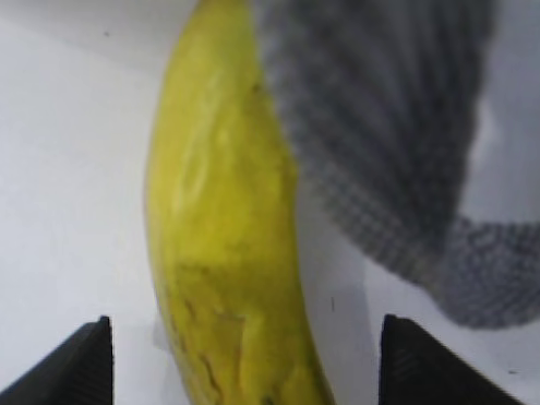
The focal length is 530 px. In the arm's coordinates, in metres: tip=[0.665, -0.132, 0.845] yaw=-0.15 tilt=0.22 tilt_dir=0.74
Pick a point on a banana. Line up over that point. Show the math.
Banana: pixel (226, 294)
Where the gripper would land: (246, 354)
Offset right in the image ≈ -0.004 m
Offset up in the image ≈ 0.015 m
Image right, in the arm's axes = (cos(yaw), sin(yaw)) = (cos(-0.15), sin(-0.15)) = (0.989, -0.149)
Image up, in the arm's axes = (-sin(yaw), cos(yaw)) = (0.149, 0.989)
Move = offset right × image right + offset up × image up = -0.004 × (0.989, -0.149) + 0.015 × (0.149, 0.989) = (-0.002, 0.015) m
Goal = tip + move = (0.665, -0.132) + (-0.002, 0.015) = (0.663, -0.117) m
Length of the move = √((-0.002)² + 0.015²) = 0.015 m
Lined up before the move (within 0.02 m)? 0.015 < 0.02, so yes
